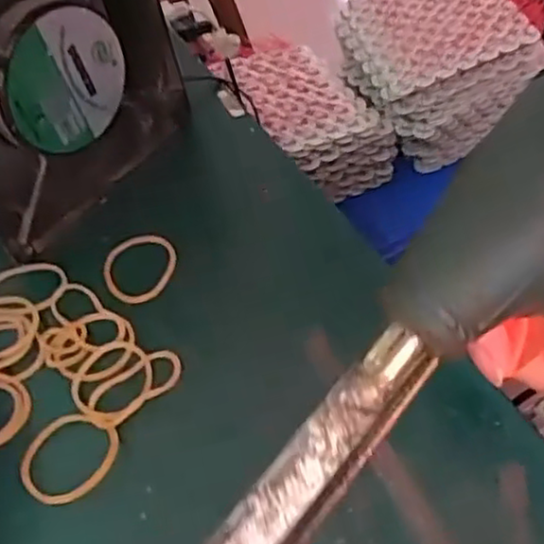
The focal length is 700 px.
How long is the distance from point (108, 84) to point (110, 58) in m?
0.01

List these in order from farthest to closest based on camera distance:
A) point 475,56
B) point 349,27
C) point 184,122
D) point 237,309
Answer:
point 349,27
point 475,56
point 184,122
point 237,309

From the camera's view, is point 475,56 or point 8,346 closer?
point 8,346

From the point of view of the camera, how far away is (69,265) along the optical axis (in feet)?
1.04

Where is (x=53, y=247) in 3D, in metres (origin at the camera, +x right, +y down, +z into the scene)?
(-0.095, -0.011, 0.322)

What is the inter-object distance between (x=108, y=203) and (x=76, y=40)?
0.08m

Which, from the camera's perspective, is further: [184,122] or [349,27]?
[349,27]

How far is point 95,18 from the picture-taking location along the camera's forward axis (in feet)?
0.97

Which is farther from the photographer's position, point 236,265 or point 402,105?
point 402,105

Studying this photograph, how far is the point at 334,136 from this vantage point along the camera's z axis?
0.92m

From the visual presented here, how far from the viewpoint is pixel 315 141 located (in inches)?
36.15

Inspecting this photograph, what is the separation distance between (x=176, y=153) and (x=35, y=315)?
0.11m

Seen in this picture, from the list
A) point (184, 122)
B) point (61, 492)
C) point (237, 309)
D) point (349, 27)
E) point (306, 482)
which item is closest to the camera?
point (306, 482)

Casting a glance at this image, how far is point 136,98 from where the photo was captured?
335 mm

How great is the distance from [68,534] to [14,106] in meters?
0.16

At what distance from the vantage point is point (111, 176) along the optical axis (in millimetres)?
348

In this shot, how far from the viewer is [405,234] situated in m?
0.95

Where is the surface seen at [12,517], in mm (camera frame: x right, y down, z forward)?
(-85, 81, 244)

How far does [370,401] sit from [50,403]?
14.5cm

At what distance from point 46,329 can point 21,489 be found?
65 mm

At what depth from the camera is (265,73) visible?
1004mm

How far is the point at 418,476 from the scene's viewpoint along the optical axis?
233 mm

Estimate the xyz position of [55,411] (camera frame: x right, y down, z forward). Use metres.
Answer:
(-0.078, 0.051, 0.267)
